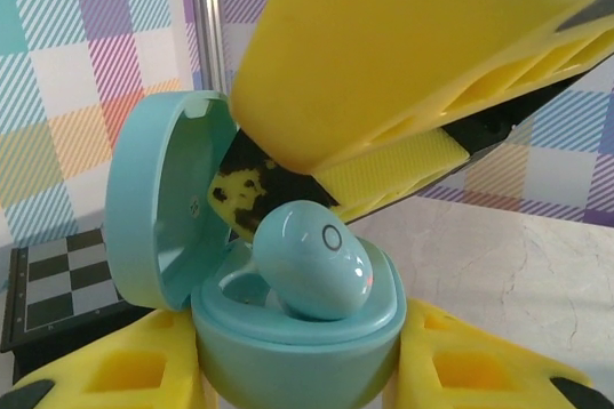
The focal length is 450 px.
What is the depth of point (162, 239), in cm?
8.1
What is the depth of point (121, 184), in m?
0.065
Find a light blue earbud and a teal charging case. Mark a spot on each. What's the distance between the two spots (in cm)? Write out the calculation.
Light blue earbud: at (316, 261), depth ≈ 6.7 cm
Teal charging case: at (303, 350), depth ≈ 6.5 cm
Gap in the image plane ≈ 1.3 cm
Depth gap = 6.7 - 6.5 = 0.2 cm
Distance = √(gap in the image plane² + depth gap²) = √(1.3² + 0.2²) = 1.3 cm
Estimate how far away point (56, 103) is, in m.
0.593
